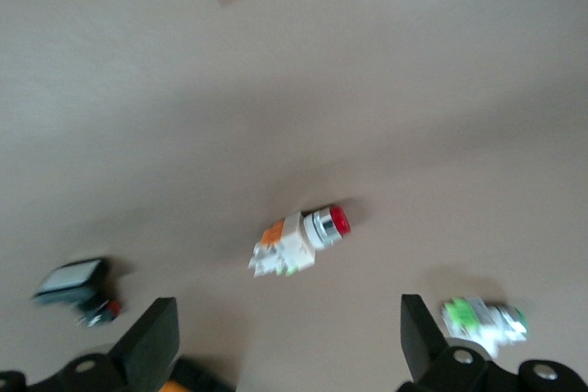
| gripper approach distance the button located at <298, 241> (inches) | 5 |
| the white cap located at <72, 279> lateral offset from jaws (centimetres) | 19 to the left |
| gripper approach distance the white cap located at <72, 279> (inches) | 6 |
